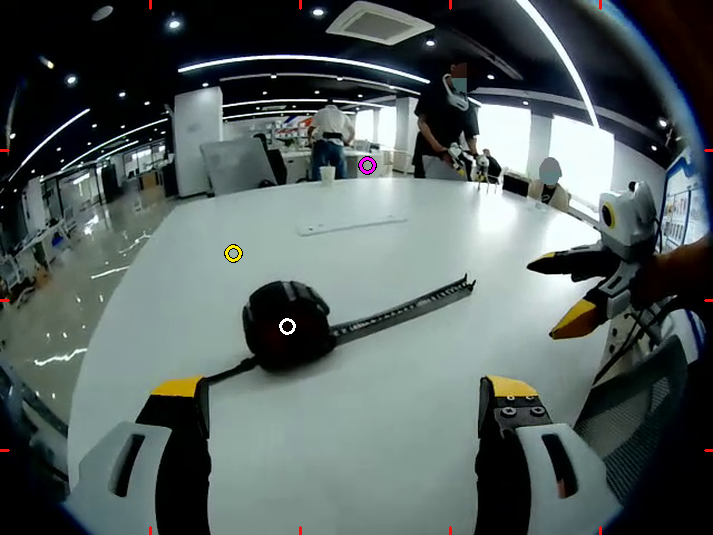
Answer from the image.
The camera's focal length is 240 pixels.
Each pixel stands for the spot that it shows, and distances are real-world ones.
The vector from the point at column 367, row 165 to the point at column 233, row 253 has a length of 310 cm.
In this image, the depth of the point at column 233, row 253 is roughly 44 cm.
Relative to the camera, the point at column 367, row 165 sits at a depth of 313 cm.
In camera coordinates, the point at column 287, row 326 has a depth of 20 cm.
